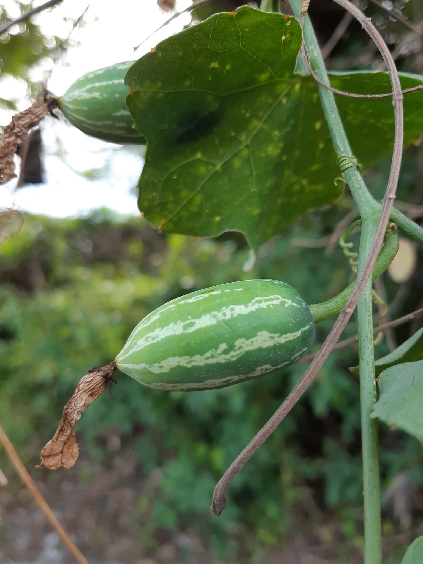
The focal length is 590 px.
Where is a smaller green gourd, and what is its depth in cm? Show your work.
Position in the image: (101, 105)
Opposite edges: (82, 75), (125, 143)
Apparent span = sqrt((125 - 82)^2 + (143 - 75)^2) = 80 px
Actual span ≈ 2.3 cm
Distance from the camera = focal length * actual span / apparent span = 590 * 2.3 / 80 = 17.0 cm
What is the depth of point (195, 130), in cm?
17.6
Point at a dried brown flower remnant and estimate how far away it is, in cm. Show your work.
Position in the image: (72, 415)
Opposite edges: (49, 468), (111, 362)
Apparent span = sqrt((111 - 49)^2 + (468 - 362)^2) = 123 px
Actual span ≈ 2.9 cm
Distance from the camera = focal length * actual span / apparent span = 590 * 2.9 / 123 = 13.9 cm
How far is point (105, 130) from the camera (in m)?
0.177
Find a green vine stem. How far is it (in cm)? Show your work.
Position in the image: (347, 292)
Opposite edges: (314, 321), (397, 240)
Apparent span = sqrt((397 - 314)^2 + (321 - 240)^2) = 116 px
Actual span ≈ 2.8 cm
Distance from the camera = focal length * actual span / apparent span = 590 * 2.8 / 116 = 14.2 cm
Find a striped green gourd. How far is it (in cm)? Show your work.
Position in the image: (219, 337)
Opposite edges: (115, 361), (310, 313)
Apparent span = sqrt((310 - 115)^2 + (361 - 313)^2) = 201 px
Actual span ≈ 4.5 cm
Distance from the camera = focal length * actual span / apparent span = 590 * 4.5 / 201 = 13.2 cm
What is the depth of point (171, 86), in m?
0.160
